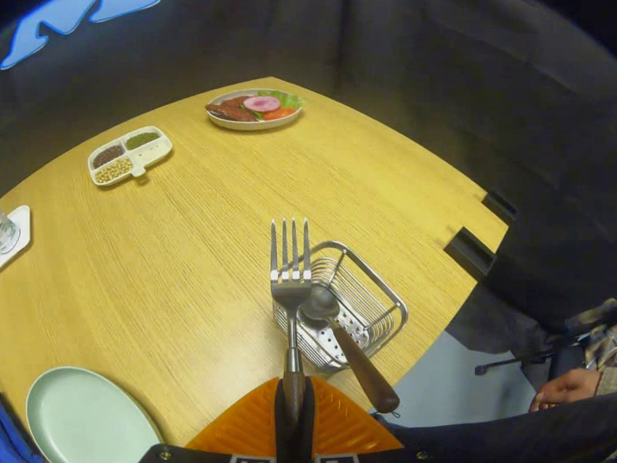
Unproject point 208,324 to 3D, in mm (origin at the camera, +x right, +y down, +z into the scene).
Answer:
(-110, 114, 275)

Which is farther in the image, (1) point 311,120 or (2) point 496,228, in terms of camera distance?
(1) point 311,120

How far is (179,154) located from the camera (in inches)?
18.09

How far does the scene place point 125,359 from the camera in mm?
226

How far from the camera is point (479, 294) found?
1.412 m

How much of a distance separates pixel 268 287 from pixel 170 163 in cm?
32.3

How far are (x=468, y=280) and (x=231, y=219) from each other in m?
0.361

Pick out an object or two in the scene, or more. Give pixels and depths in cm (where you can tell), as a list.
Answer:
- fork [290, 282]: 15.8 cm
- pale green plate [85, 424]
- wire cutlery holder [348, 304]
- divided snack tray [129, 153]: 43.4 cm
- wooden worktop [171, 261]: 31.9 cm

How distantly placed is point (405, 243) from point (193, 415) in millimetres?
375

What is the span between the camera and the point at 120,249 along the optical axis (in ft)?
1.038

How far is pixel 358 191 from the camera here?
1.473 feet

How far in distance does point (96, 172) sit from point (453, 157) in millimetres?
737

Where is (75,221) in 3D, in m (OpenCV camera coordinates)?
(-0.377, -0.035, 0.332)

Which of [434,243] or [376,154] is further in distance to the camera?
[376,154]

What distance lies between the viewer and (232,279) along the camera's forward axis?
1.039 ft

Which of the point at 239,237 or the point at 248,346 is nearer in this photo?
the point at 248,346

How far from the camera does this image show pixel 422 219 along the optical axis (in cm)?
43.0

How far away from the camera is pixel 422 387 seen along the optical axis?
1024 millimetres
